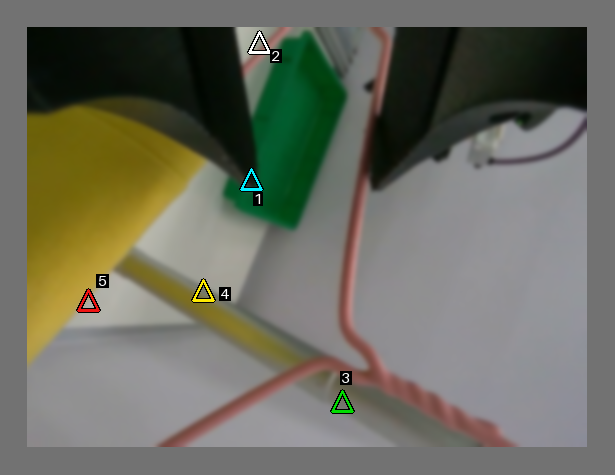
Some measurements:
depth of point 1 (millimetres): 142
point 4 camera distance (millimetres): 222
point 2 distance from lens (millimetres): 632
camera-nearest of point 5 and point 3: point 3
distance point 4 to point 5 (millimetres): 393
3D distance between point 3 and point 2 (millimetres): 649
